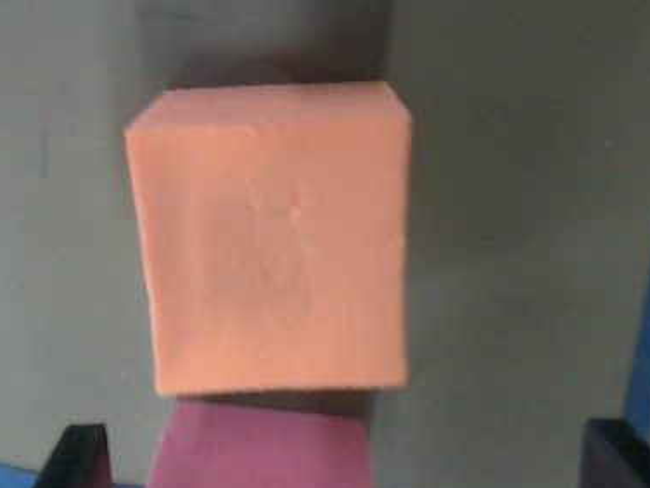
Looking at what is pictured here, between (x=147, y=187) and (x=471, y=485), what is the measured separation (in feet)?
0.502

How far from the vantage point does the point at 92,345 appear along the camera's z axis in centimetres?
24.2

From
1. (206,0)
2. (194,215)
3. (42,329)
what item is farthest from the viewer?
(42,329)

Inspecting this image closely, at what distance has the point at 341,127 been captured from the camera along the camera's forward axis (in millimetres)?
169

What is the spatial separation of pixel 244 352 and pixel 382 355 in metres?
0.032

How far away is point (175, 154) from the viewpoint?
16.9cm

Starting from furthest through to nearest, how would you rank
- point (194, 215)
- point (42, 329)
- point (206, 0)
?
1. point (42, 329)
2. point (206, 0)
3. point (194, 215)

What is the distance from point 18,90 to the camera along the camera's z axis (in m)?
0.218

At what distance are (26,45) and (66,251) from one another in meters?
0.059

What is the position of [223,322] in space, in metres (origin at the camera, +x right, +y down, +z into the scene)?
(-0.023, 0.018, 0.183)

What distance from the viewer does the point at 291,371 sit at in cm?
18.7

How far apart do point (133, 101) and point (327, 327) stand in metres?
0.086

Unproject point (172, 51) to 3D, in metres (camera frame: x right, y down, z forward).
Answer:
(-0.041, -0.052, 0.215)

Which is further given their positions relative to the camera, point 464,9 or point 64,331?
point 64,331

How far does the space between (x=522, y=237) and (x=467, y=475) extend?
0.080 metres

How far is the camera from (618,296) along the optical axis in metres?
0.242

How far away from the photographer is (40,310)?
238mm

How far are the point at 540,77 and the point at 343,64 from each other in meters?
0.053

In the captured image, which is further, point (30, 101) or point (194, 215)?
point (30, 101)

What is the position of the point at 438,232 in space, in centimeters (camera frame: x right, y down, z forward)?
(3.2, -0.3, 23.4)

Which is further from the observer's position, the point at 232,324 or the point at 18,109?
the point at 18,109

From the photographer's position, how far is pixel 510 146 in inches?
8.91

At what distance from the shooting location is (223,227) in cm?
17.6
